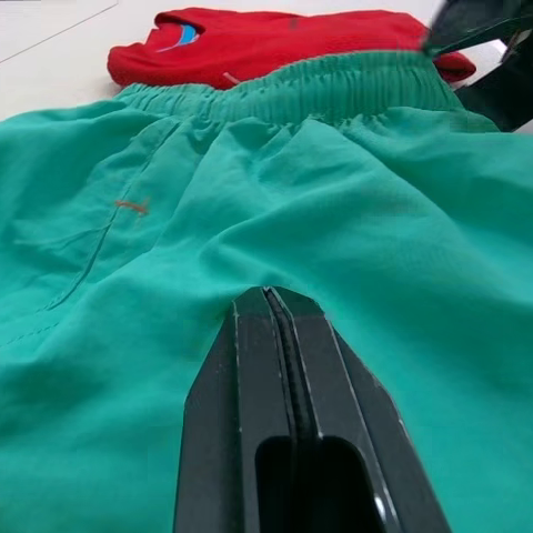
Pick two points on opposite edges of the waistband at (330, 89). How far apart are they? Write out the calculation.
Actual span ~ 10.9 cm
Edge pixels: (147, 110), (438, 77)
Apparent span = sqrt((438 - 147)**2 + (110 - 77)**2) = 293 px
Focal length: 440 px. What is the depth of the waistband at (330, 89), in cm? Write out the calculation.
Depth = focal length * actual span / apparent span = 440 * 10.9 / 293 = 16.4 cm
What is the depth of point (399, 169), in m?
0.136
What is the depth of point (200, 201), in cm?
13.0
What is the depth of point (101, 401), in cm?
8.6
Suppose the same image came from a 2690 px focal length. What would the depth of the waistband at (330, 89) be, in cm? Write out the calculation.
Depth = focal length * actual span / apparent span = 2690 * 10.9 / 293 = 100.1 cm
